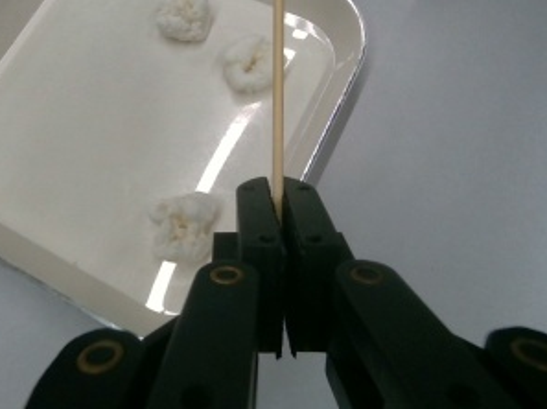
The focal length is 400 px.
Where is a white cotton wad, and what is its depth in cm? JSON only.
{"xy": [185, 10], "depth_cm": 16.5}
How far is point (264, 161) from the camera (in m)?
0.157
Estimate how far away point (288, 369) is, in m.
0.139
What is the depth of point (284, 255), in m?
0.077
